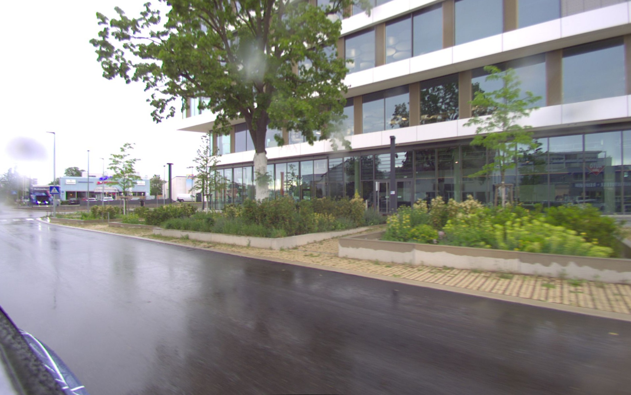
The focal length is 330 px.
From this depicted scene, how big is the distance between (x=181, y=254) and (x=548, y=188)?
66.6 ft

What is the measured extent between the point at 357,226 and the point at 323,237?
265cm

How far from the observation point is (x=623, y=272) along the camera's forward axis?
525cm

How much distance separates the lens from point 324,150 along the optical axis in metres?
28.0

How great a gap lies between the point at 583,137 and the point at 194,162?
23080 mm

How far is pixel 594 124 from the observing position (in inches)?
710

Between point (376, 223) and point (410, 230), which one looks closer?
point (410, 230)

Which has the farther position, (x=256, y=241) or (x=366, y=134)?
(x=366, y=134)

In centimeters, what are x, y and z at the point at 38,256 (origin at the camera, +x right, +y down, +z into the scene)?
(-814, 175, 982)

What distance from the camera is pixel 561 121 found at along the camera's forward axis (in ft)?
58.8

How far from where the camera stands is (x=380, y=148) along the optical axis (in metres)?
25.4

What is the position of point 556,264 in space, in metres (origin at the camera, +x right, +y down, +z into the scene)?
(4.34, 1.17, 5.79)

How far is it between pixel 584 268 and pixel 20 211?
78921 millimetres

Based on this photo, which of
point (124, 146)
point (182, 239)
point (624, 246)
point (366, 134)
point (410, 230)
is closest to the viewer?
point (624, 246)

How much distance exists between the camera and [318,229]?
12.2 meters

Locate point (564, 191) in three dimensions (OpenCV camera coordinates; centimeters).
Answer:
(1455, -29, 1881)

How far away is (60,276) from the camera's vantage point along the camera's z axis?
3116 cm

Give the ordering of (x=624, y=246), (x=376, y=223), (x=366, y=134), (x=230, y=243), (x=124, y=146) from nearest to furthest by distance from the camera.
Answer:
1. (x=624, y=246)
2. (x=230, y=243)
3. (x=376, y=223)
4. (x=366, y=134)
5. (x=124, y=146)

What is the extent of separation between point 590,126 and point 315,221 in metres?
17.0

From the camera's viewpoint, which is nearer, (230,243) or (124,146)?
(230,243)

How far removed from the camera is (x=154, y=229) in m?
17.0

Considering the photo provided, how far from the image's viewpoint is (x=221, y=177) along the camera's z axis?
74.7 feet

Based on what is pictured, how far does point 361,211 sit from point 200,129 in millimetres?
28695
